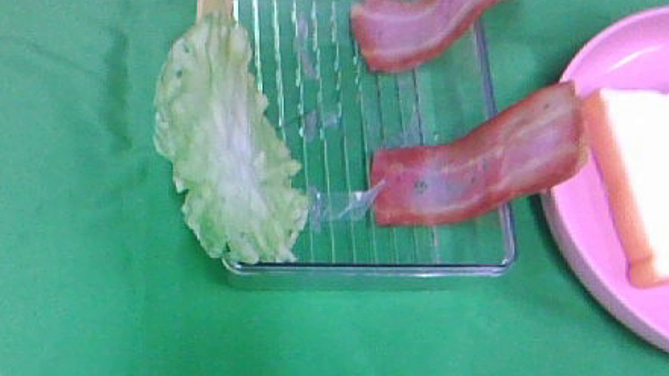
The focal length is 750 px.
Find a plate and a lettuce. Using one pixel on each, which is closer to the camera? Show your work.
Plate: at (660, 49), depth ≈ 42.7 cm
Lettuce: at (235, 167), depth ≈ 33.3 cm
Depths: 33.3 < 42.7
Closer to the camera: lettuce
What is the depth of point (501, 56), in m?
0.427
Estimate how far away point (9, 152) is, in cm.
37.6
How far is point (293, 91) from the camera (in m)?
0.405
